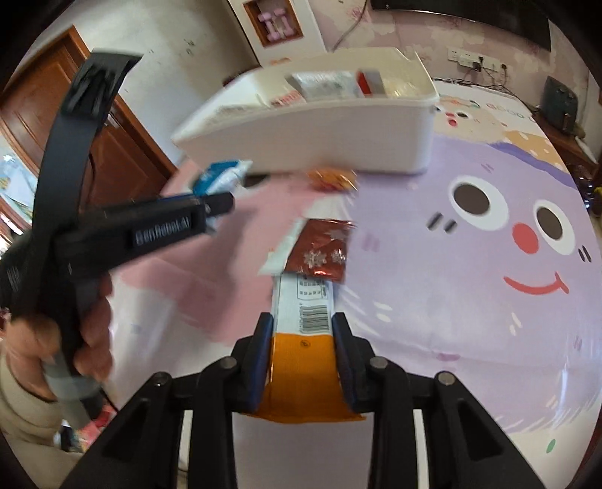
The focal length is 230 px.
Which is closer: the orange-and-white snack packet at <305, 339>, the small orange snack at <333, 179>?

It's the orange-and-white snack packet.

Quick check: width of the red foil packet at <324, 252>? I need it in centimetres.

Around 3.3 cm, I'd say.

